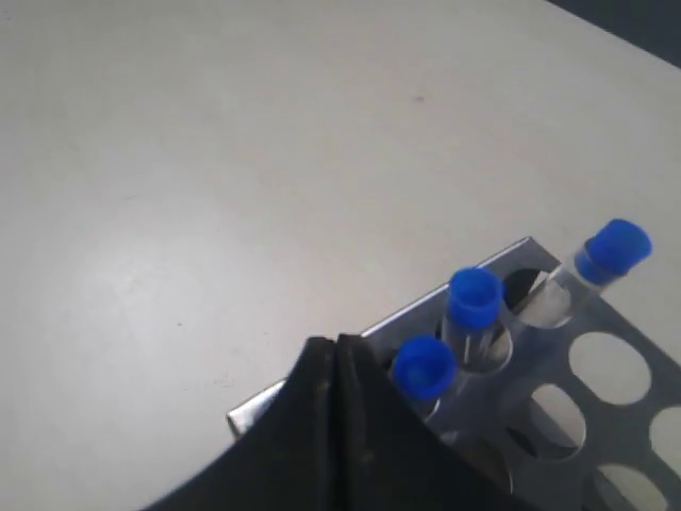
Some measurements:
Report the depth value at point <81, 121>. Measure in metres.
About 0.354m.
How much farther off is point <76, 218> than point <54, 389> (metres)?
Roughly 0.068m farther from the camera.
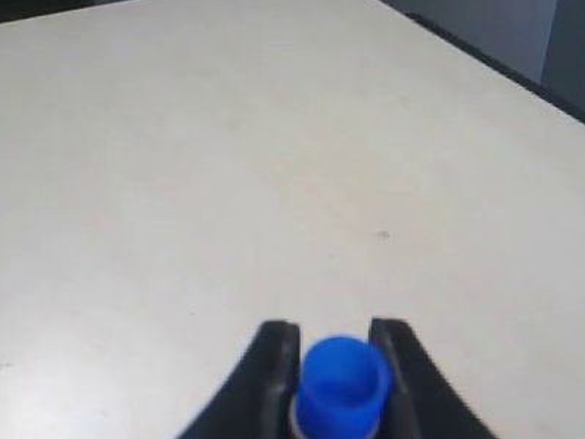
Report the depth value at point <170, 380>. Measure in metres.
About 0.343m.
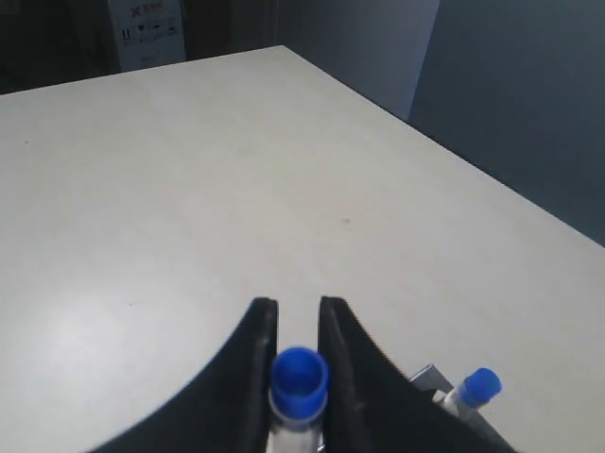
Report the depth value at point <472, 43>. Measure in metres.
About 0.865m.
